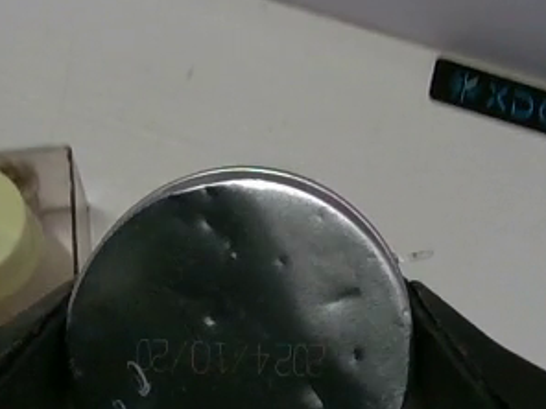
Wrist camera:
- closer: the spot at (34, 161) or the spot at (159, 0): spot at (34, 161)
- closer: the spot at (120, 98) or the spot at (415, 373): spot at (415, 373)
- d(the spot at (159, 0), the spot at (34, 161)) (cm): 16.0
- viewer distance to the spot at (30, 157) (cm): 33.2
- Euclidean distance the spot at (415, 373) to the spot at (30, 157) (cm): 25.3
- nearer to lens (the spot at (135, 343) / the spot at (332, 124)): spot at (135, 343)
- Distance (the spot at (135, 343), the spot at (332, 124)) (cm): 32.6
